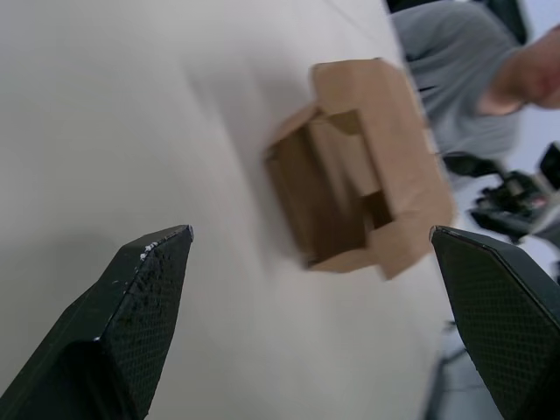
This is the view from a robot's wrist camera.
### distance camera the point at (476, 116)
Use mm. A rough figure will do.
880 mm

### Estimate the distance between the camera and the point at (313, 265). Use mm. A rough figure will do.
197 mm

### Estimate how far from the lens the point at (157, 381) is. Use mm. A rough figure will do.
74 mm

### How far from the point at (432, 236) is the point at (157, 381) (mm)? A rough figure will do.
83 mm

